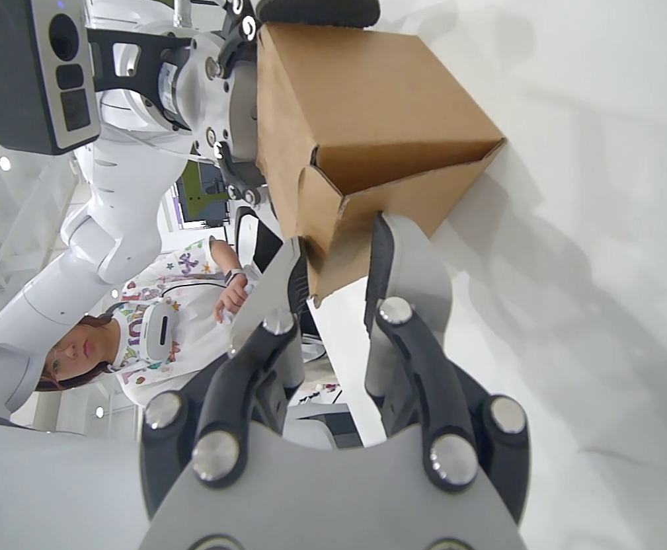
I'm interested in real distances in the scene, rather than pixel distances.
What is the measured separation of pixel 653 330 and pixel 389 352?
0.08 m

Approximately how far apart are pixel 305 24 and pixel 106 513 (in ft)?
1.73

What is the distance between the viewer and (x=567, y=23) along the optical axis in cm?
8.3

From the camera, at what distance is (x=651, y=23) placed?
64mm

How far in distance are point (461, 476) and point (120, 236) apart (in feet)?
1.55

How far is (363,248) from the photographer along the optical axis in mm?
130

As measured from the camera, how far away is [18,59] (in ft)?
0.35

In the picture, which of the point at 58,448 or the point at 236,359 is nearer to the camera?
the point at 236,359

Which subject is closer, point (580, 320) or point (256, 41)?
point (580, 320)

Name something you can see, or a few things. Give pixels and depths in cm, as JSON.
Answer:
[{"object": "carton", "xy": [377, 96], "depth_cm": 11.4}]

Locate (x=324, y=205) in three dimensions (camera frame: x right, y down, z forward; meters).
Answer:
(-0.003, -0.024, 0.108)

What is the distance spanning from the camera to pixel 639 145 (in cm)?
7.7

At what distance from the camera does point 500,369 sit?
0.15 meters

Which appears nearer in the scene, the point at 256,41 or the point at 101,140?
the point at 256,41

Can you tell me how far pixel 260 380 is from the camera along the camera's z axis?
0.256ft

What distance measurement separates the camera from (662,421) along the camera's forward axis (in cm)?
8.9

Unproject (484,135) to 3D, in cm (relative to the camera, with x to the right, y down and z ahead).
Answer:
(6.0, -5.5, 11.5)

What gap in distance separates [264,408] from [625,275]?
113mm
